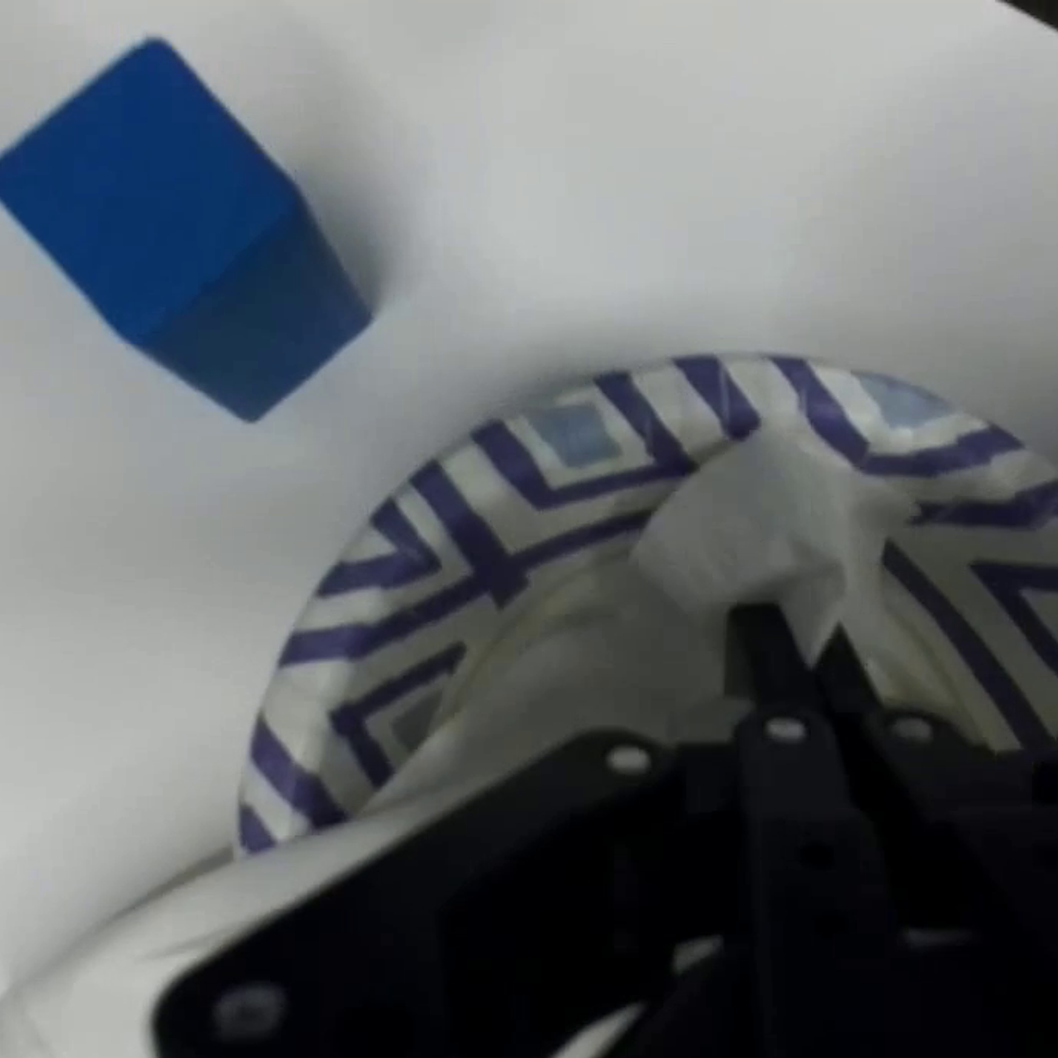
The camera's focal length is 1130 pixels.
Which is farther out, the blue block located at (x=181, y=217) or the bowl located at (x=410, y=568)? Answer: bowl
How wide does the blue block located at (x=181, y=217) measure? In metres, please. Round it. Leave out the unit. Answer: 0.03
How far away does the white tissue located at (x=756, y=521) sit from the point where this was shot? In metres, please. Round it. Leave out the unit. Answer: 0.18
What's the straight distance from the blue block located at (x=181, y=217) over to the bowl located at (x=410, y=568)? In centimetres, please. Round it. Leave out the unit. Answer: 7
